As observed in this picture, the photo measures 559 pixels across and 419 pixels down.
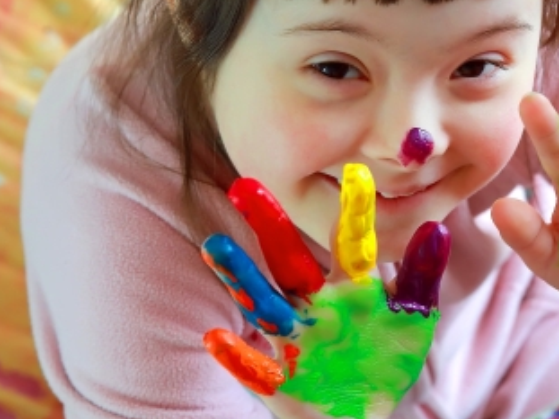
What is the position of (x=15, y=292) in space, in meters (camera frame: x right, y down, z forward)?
(-0.25, 0.08, 1.03)

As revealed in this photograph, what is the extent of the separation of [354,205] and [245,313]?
3.1 inches

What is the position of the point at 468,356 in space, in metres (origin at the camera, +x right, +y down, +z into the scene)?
(0.17, 0.13, 0.91)

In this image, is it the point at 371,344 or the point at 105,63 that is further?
the point at 105,63

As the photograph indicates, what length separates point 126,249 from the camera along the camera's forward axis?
71 centimetres

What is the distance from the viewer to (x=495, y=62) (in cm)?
56

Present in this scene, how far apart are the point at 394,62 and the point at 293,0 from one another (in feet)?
0.20

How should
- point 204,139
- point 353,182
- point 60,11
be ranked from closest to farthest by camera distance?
point 353,182 < point 204,139 < point 60,11

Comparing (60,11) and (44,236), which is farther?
(60,11)

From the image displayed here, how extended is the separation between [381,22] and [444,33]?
0.03 metres

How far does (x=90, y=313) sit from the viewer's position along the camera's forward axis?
718mm

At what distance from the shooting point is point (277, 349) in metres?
0.52

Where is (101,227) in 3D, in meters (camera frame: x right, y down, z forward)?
(-0.12, 0.01, 0.72)

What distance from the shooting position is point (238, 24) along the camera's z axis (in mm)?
573

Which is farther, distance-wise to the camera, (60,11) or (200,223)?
(60,11)

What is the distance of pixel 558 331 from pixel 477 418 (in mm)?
109

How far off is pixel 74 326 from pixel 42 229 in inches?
3.3

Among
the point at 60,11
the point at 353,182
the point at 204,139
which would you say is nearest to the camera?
the point at 353,182

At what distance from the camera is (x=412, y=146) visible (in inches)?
21.1

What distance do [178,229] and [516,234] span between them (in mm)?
252

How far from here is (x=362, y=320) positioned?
0.52 m

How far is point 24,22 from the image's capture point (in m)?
1.15

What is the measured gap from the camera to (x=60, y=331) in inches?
30.3
